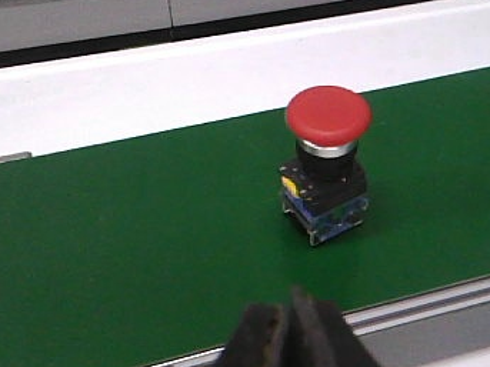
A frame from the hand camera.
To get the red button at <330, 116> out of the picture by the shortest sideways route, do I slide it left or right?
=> Right.
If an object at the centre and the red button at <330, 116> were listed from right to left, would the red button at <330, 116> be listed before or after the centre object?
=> Before.
